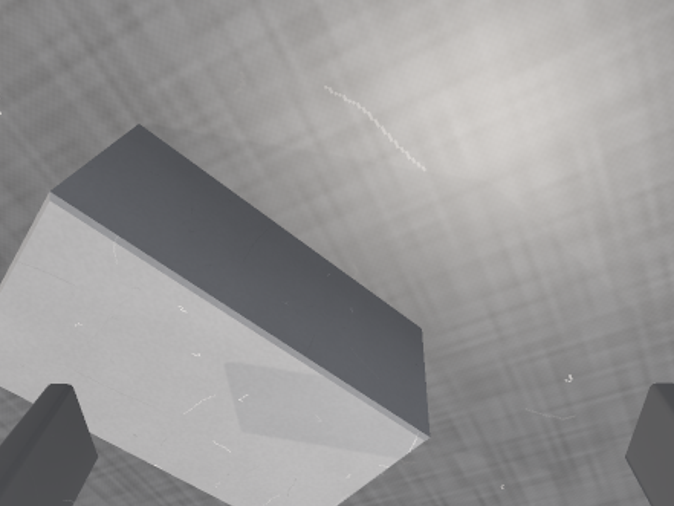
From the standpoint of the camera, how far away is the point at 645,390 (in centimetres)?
13.8

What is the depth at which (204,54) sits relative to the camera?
108 mm

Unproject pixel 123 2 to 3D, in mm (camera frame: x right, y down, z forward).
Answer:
(-38, -45, 105)

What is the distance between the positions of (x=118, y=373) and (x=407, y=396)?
0.179ft

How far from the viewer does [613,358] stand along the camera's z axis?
134mm

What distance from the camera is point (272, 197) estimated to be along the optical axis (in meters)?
0.12

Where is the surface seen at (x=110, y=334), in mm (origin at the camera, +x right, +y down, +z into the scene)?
(-39, 14, 96)

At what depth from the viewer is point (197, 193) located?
0.362 feet

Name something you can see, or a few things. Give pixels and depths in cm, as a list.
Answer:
- block [205, 338]: 9.4 cm

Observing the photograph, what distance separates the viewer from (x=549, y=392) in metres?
0.14

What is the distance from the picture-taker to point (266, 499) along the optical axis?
0.12 metres

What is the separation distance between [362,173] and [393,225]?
14mm

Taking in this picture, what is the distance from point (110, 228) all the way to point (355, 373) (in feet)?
0.16

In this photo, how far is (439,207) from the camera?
0.12 m
